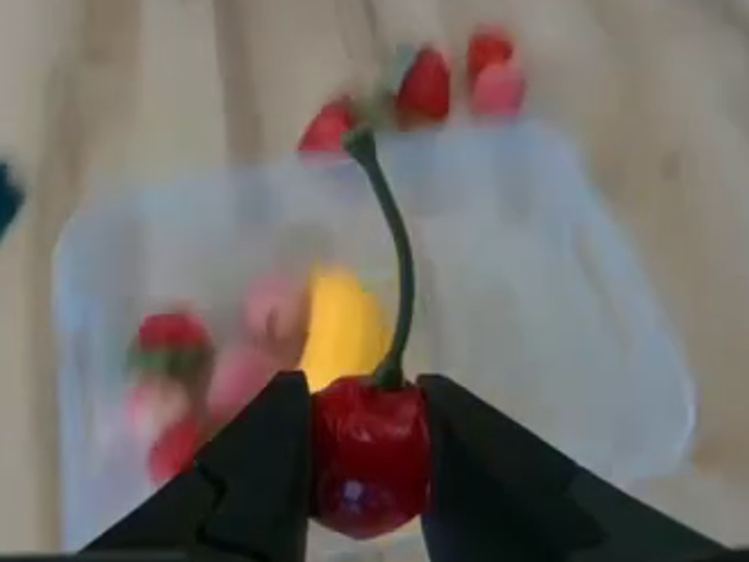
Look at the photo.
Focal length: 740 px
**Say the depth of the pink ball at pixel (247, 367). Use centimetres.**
approx. 30 centimetres

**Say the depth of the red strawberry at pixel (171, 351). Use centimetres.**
approx. 29 centimetres

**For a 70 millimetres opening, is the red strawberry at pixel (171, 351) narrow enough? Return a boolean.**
true

